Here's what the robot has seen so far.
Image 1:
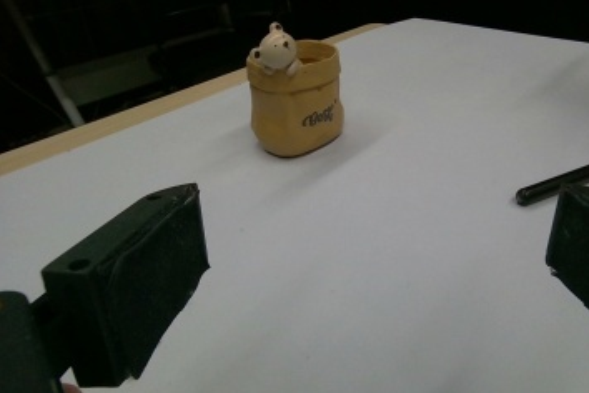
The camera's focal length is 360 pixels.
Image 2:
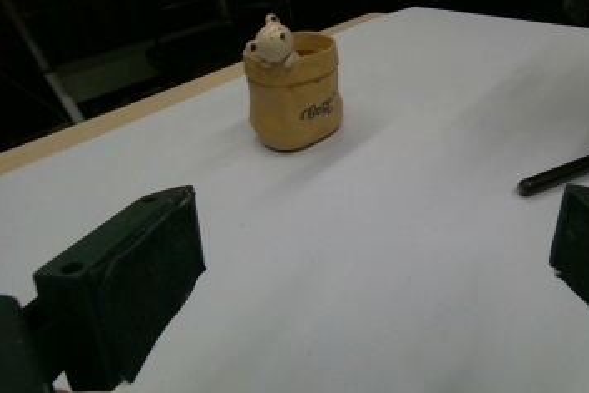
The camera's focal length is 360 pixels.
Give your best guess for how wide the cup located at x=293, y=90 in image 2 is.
7.1 cm or so.
